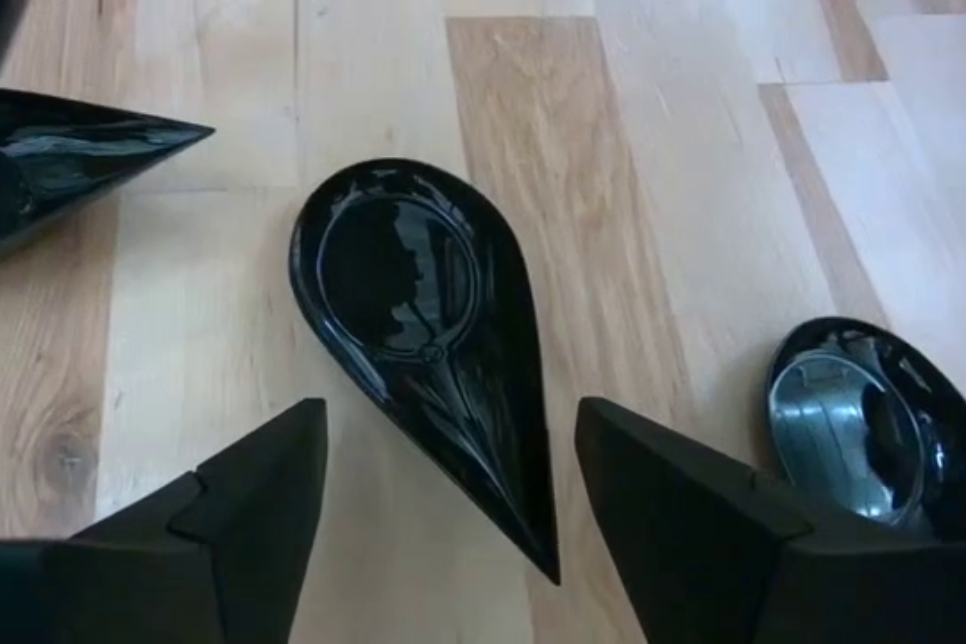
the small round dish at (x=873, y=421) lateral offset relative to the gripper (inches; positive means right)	+3.8
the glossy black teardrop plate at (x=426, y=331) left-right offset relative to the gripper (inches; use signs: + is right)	-0.2
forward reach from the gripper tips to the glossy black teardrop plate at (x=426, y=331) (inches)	0.4
